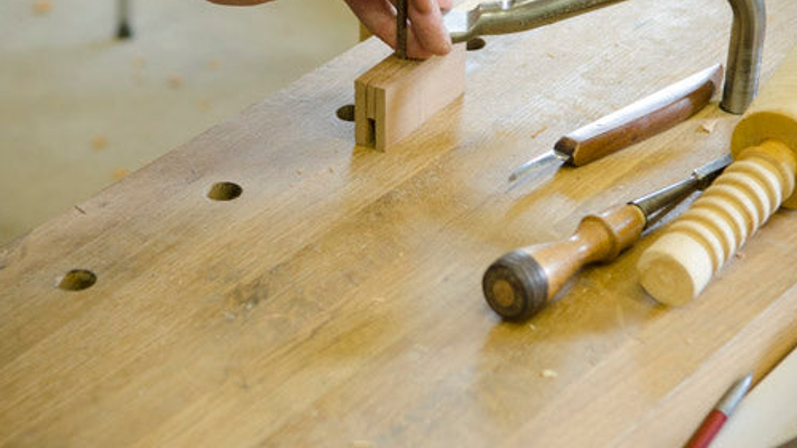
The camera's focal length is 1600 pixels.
The spot at pixel (624,58) nearer to the lens than the spot at pixel (793,233)?
Nope
I'd like the distance from the camera to the chisel located at (582,247).
The distance between the camera and the chisel located at (582,247) comes out to 87.7cm.
Let me know whether the spot at pixel (471,123) is farther from the camera than 200cm.
Nope
